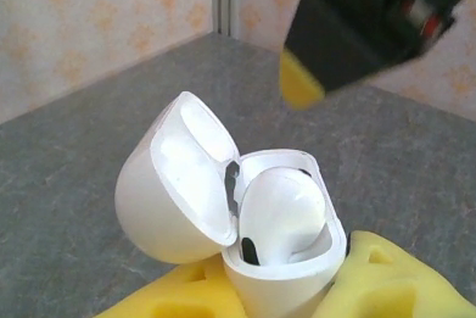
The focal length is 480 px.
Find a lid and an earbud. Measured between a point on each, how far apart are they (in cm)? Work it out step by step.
Lid: pixel (173, 210), depth ≈ 6.8 cm
Earbud: pixel (284, 204), depth ≈ 7.8 cm
Difference in the image plane ≈ 1.6 cm
Depth difference = 7.8 − 6.8 = 1.0 cm
Total distance = √(difference in the image plane² + depth difference²) = √(1.6² + 1.0²) = 1.9 cm
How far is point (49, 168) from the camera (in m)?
0.576
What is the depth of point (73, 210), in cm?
51.9
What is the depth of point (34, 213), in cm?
51.0
